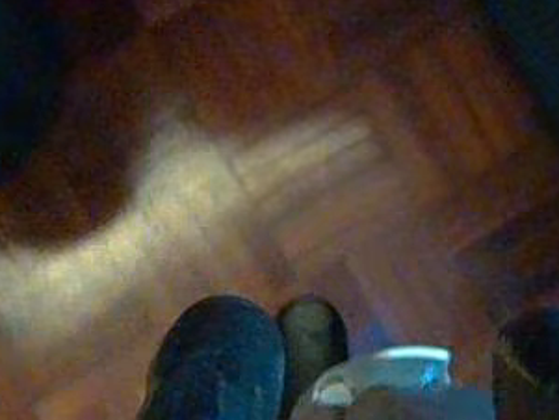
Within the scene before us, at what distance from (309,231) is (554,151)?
0.750ft

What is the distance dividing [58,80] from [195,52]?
0.378ft

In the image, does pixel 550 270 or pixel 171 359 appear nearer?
pixel 171 359

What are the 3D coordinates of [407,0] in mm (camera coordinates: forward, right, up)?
(671, 111, 180)

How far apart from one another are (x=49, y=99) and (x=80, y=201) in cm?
8.7

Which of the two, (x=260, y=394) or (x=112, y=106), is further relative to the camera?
(x=112, y=106)

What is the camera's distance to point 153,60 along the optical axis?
66.4 cm

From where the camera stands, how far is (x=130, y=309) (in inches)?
25.39

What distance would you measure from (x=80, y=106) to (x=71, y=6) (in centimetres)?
8.3

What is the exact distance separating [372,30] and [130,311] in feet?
1.045

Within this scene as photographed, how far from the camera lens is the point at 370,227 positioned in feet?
2.141

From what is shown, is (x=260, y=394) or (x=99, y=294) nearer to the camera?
(x=260, y=394)

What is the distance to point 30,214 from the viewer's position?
652 mm

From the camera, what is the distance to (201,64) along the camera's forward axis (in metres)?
0.665

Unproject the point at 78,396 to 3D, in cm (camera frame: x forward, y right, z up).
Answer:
(63.9, -17.2, -16.0)

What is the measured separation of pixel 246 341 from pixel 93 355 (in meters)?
0.584

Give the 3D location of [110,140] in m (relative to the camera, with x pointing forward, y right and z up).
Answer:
(0.658, -0.143, 0.057)

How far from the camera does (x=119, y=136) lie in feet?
2.159

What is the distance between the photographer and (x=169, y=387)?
7.6 cm

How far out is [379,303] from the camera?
0.646 meters

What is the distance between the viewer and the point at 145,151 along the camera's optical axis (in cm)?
65.7
